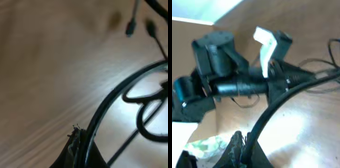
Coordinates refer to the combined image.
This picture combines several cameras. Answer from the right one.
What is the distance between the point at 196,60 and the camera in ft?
0.77

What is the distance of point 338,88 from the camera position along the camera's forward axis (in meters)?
0.39

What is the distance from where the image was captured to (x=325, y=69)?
0.41 meters

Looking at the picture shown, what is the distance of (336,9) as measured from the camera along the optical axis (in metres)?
0.38

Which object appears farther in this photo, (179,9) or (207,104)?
(179,9)

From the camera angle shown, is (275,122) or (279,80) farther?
(275,122)

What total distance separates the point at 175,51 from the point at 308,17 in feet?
2.73

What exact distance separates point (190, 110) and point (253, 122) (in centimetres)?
49.2

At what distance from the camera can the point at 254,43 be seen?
0.67 meters

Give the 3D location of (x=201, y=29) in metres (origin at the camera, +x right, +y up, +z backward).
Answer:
(-0.383, 0.380, -1.030)

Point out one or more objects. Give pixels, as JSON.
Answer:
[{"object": "cord", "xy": [281, 99]}]

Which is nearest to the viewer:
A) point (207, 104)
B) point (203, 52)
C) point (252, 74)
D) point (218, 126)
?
point (203, 52)

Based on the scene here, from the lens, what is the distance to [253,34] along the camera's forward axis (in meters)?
0.68

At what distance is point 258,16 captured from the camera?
0.64m

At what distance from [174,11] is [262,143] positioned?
0.87m

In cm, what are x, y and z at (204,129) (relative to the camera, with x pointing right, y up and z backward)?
(-37.4, -33.0, -107.4)

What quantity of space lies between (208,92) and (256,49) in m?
0.45

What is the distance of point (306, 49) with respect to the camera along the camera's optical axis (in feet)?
1.49
